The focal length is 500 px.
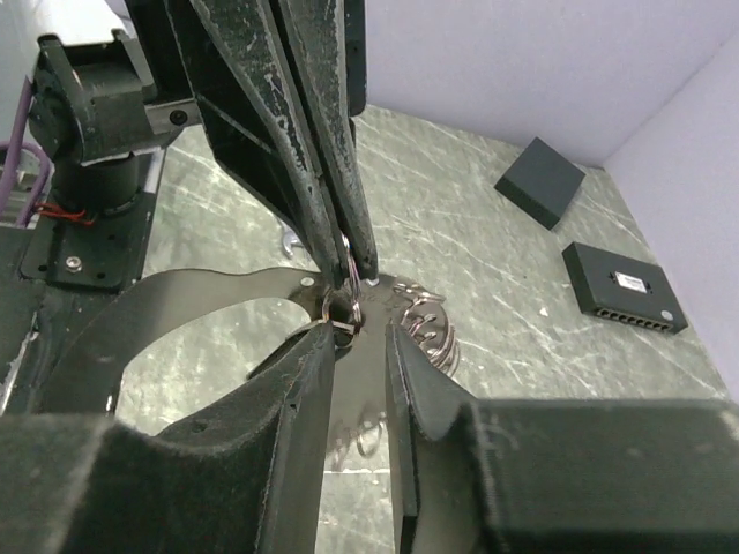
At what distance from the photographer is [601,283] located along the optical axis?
0.62 m

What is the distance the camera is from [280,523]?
0.264 feet

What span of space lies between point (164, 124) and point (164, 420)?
257 mm

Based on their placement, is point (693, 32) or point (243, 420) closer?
point (243, 420)

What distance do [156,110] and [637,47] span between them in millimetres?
761

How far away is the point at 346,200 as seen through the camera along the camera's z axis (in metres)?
0.13

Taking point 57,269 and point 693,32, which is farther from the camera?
point 693,32

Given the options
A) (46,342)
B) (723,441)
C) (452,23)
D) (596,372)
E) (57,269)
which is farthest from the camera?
(452,23)

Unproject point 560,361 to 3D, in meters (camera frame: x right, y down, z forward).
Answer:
(0.211, 0.094, 0.550)

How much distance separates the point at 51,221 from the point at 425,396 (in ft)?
1.40

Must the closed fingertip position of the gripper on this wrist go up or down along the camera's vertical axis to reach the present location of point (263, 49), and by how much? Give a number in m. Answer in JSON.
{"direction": "up", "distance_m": 0.075}

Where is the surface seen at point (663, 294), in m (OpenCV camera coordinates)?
(0.394, 0.024, 0.660)

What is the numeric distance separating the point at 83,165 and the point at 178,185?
0.477 feet

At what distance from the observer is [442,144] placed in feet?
2.37

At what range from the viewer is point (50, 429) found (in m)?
0.03

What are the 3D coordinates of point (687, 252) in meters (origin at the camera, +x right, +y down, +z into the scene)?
(0.468, -0.037, 0.723)

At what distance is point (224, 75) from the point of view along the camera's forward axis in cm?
14.9

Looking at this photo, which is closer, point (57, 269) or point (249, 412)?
point (249, 412)

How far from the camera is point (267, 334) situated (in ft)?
1.43

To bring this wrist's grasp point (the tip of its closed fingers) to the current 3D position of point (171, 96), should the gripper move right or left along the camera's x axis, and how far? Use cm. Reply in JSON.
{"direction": "left", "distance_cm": 6.6}

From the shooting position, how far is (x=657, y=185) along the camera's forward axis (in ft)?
2.58

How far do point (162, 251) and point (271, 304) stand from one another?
0.11 metres

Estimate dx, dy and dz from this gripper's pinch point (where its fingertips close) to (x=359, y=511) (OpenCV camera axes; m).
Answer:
(-0.005, 0.159, 0.227)

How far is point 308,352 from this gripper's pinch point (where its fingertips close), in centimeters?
3.3

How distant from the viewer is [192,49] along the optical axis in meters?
0.15

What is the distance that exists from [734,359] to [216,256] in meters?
0.66

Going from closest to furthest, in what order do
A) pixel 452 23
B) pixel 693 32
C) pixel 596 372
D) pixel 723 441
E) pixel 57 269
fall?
pixel 723 441 < pixel 57 269 < pixel 596 372 < pixel 452 23 < pixel 693 32
